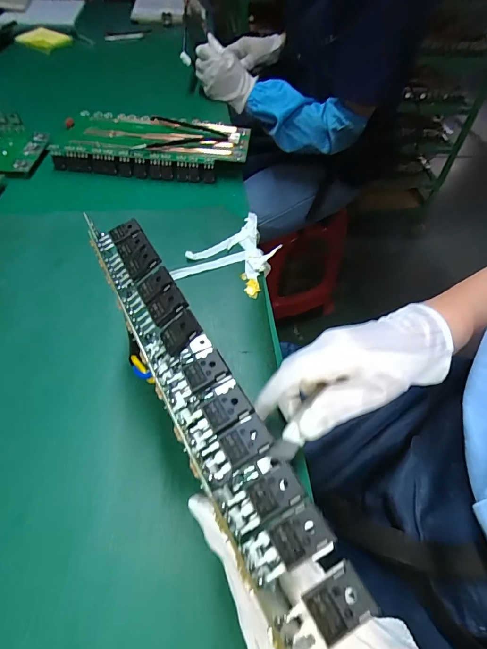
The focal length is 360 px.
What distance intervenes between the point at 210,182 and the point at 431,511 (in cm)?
48.5

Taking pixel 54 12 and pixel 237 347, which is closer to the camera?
pixel 237 347

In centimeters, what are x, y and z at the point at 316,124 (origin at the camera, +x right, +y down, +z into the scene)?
(14.5, -39.5, 71.6)

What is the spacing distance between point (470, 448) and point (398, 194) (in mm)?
1372

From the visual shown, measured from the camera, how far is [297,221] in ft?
2.927

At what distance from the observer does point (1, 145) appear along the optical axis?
0.561 metres

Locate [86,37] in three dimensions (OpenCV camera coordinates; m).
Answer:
(-0.401, -0.734, 0.927)

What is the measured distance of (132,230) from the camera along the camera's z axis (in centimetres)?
24.1

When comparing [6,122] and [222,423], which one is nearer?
[222,423]

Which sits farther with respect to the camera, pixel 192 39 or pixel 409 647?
pixel 192 39

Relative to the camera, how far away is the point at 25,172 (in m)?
0.526

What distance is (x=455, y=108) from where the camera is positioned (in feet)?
4.259

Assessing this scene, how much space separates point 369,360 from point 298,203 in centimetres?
66.5

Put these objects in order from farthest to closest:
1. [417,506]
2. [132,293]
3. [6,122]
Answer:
[6,122], [417,506], [132,293]

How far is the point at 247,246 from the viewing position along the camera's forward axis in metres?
0.443

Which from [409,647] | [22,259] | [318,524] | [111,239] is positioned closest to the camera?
[318,524]

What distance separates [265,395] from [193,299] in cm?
15.7

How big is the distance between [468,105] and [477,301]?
4.519 ft

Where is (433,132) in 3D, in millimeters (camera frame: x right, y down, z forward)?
(726, -735, 1387)

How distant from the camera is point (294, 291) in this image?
1533 millimetres

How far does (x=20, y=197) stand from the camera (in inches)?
19.26

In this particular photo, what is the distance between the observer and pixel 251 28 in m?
1.151

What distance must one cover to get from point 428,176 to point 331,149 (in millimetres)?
973
